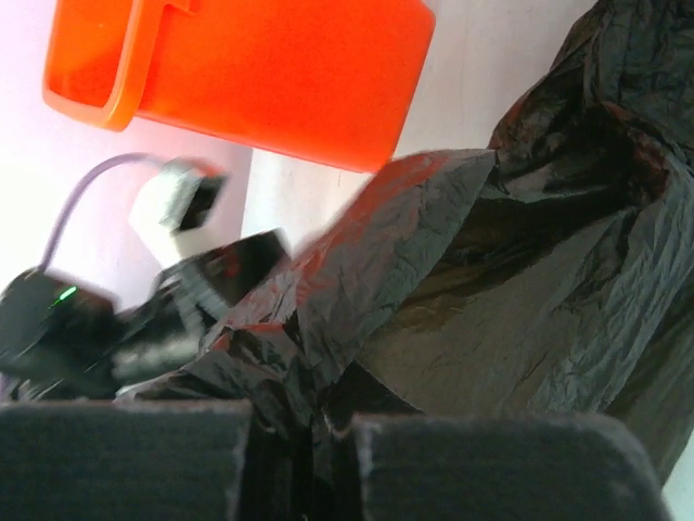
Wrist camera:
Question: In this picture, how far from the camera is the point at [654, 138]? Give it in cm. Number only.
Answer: 36.5

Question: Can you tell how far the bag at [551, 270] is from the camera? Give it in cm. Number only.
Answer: 33.1

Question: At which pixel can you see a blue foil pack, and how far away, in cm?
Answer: No blue foil pack visible.

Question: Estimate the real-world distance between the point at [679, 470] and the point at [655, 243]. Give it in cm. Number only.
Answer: 21.0

